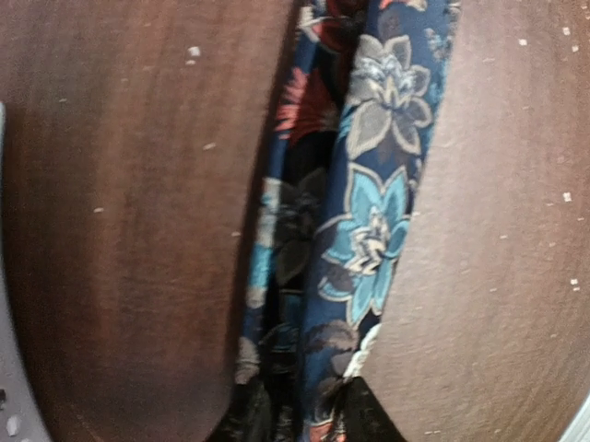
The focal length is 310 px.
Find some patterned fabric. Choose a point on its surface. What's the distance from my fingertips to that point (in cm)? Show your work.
Where the fingertips would meet: pixel (306, 390), depth ~ 9.3 cm
Patterned fabric: pixel (363, 89), depth ~ 6.6 cm
Ahead = object depth - fingertip depth = 6.6 - 9.3 = -2.7 cm
Right of the fingertips ~ 1.3 cm
Down from the fingertips ~ -8.5 cm
Total distance = sqrt(ahead**2 + right**2 + down**2) = sqrt((-2.7)**2 + 1.3**2 + (-8.5)**2) = 9.0 cm
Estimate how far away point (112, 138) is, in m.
0.077
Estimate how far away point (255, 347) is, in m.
0.090
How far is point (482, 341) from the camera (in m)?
0.116
